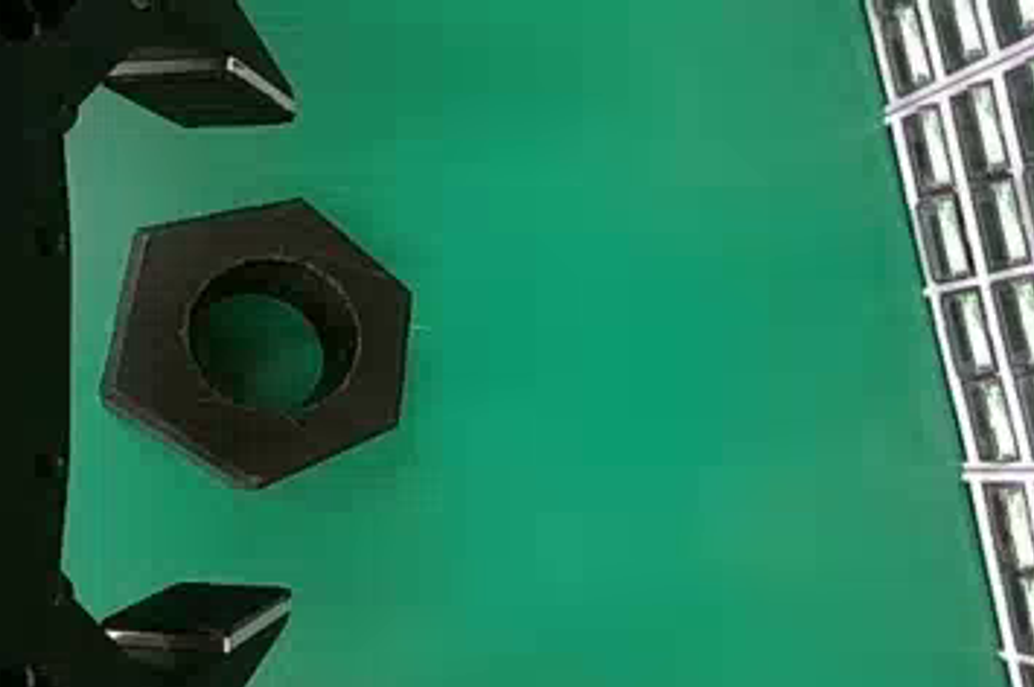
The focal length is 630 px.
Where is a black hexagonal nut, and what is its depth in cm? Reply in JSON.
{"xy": [269, 251], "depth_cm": 20.5}
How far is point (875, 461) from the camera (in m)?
0.484
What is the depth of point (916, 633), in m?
0.486
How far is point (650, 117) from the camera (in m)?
0.389
